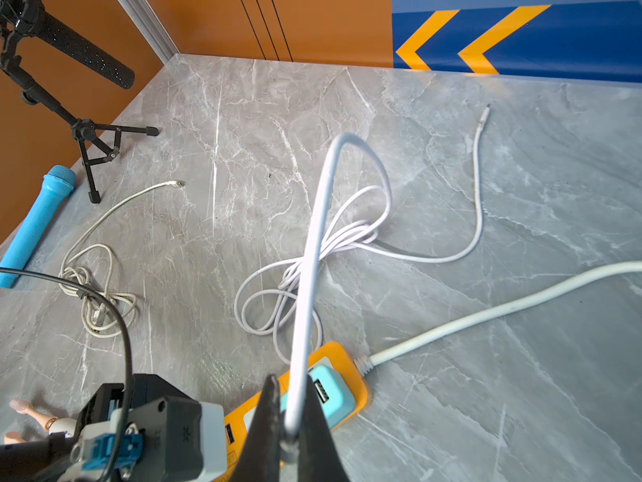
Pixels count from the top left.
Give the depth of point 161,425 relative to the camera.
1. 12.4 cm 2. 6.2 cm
1.
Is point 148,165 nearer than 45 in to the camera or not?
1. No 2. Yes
2.
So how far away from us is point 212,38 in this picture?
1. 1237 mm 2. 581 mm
2.
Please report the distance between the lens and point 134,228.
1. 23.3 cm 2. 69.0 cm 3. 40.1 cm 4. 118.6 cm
3.
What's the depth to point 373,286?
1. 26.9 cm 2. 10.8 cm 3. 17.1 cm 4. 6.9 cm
1.
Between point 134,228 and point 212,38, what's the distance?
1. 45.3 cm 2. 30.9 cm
1.
